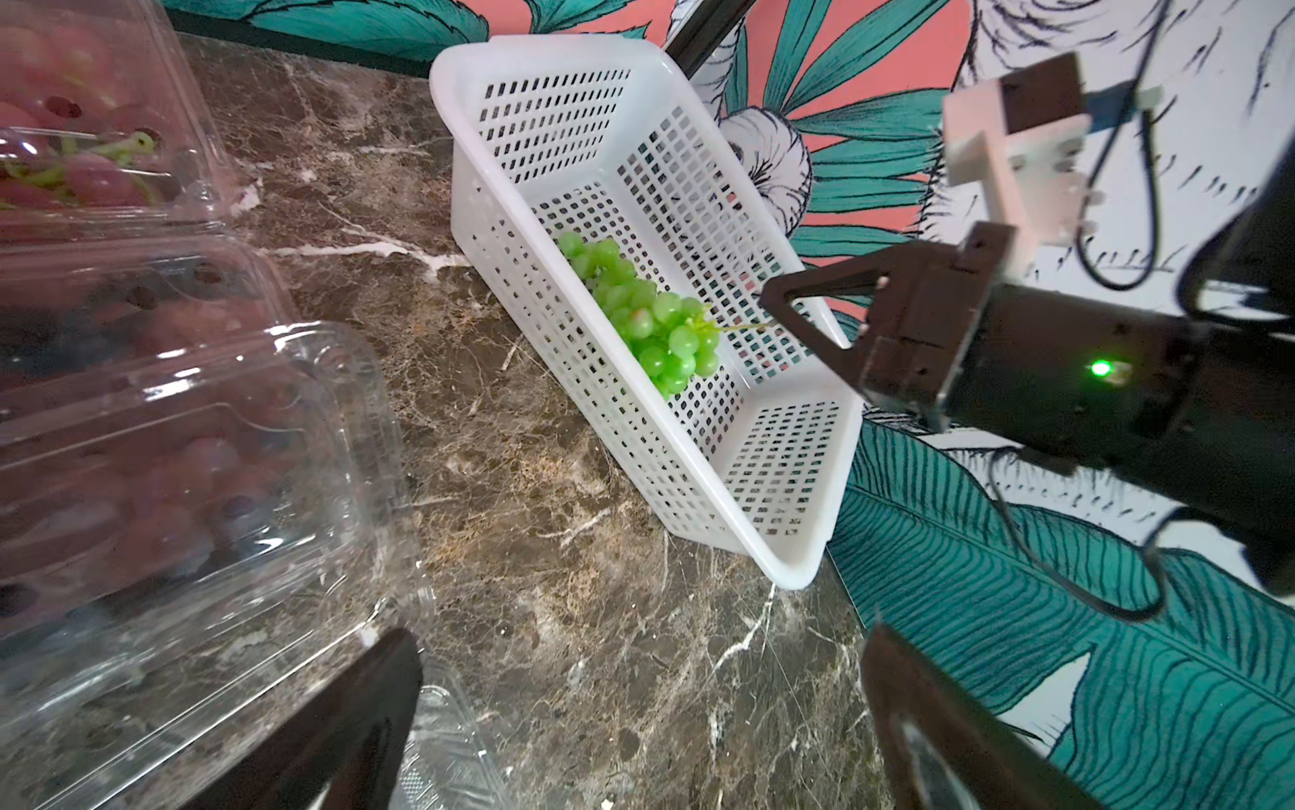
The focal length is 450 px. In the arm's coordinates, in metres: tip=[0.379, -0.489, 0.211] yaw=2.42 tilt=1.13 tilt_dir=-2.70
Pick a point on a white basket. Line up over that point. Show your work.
White basket: at (591, 147)
Spot straight below the gripper: (392, 658)
Offset right in the picture ~ 0.063 m
Offset up in the picture ~ 0.370 m
Picture right, in the arm's axes = (cos(yaw), sin(yaw)) = (cos(2.42), sin(2.42)) = (-0.751, 0.661)
Picture up, in the arm's axes = (-sin(yaw), cos(yaw)) = (-0.661, -0.751)
Move = offset right * picture right + offset up * picture up = 0.063 * (-0.751, 0.661) + 0.370 * (-0.661, -0.751) = (-0.292, -0.236) m
Goal = tip + move = (0.379, -0.489) + (-0.292, -0.236) = (0.087, -0.725) m
Distance to move = sqrt((-0.292)**2 + (-0.236)**2) = 0.375 m
Lined up before moving (within 0.02 m)? 0.375 >= 0.02, so no
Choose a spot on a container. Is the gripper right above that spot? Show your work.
Container: at (114, 161)
Spot straight below the gripper: (392, 658)
Offset right in the picture ~ -0.171 m
Offset up in the picture ~ 0.193 m
Picture right, in the arm's axes = (cos(yaw), sin(yaw)) = (cos(2.42), sin(2.42)) = (-0.751, 0.661)
Picture up, in the arm's axes = (-sin(yaw), cos(yaw)) = (-0.661, -0.751)
Move = offset right * picture right + offset up * picture up = -0.171 * (-0.751, 0.661) + 0.193 * (-0.661, -0.751) = (0.001, -0.258) m
Goal = tip + move = (0.379, -0.489) + (0.001, -0.258) = (0.380, -0.747) m
Distance to move = sqrt(0.001**2 + (-0.258)**2) = 0.258 m
Lined up (within 0.02 m)? 0.258 >= 0.02, so no
